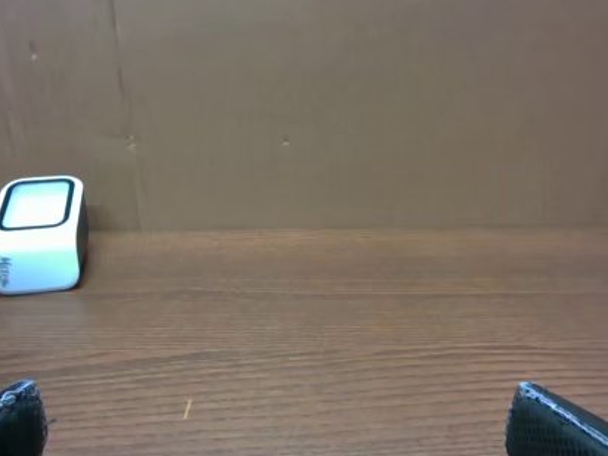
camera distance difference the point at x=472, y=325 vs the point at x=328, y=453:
14.2 cm
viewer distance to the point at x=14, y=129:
57.4 cm
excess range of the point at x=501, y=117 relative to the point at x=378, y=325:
16.9 cm
